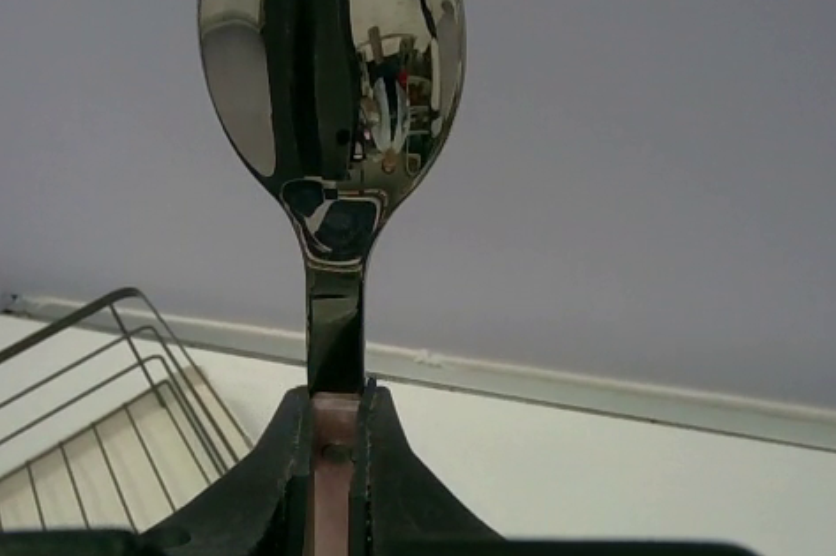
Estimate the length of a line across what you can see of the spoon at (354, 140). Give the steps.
True span: about 3.6 cm
Edge pixels: (230, 140), (444, 140)
Span in the image = 444 - 230 = 214 px
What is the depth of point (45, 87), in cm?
61.2
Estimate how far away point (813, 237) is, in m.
0.406
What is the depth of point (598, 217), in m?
0.463
